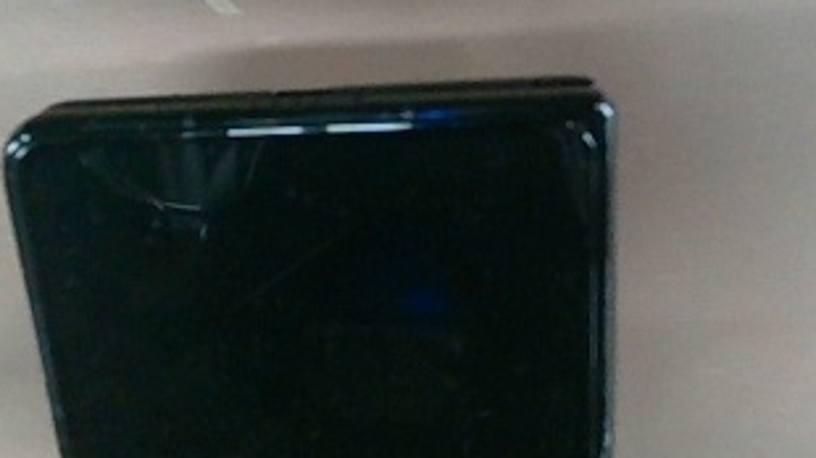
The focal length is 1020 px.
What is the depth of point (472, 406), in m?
0.129
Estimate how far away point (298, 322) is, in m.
0.125
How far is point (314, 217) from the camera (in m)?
0.120
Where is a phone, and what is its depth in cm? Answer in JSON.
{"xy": [322, 306], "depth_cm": 12.4}
